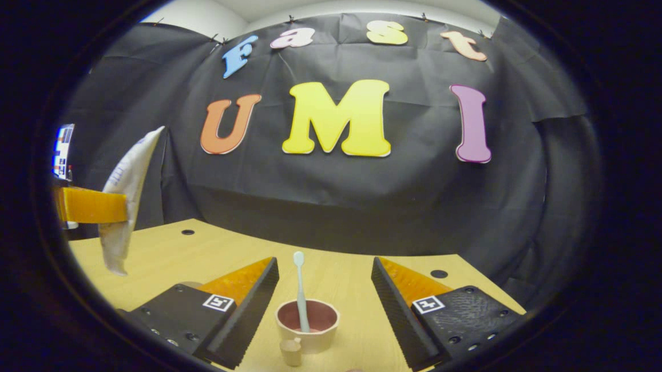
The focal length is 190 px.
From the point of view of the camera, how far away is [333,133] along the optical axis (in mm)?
661

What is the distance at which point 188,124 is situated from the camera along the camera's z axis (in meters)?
0.84

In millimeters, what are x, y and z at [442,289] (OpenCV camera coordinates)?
(69, 73, 80)

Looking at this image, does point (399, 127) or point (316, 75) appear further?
point (316, 75)

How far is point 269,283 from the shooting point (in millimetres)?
114

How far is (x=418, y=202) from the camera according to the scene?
592 mm

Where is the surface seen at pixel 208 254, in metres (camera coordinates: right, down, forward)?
(-0.390, 0.253, 0.454)

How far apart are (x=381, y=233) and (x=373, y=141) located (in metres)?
0.38

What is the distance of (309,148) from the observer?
685mm

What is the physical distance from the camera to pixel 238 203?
2.449ft

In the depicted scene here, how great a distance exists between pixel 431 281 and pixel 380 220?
0.55 meters

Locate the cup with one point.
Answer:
(307, 327)

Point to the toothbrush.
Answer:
(300, 295)

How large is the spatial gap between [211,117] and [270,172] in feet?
2.00

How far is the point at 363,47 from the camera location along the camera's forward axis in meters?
0.66

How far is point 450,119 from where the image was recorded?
544 mm

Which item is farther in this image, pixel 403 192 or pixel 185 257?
pixel 403 192

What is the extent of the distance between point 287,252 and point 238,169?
18.35 inches

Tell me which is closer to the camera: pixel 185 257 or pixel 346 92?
pixel 185 257
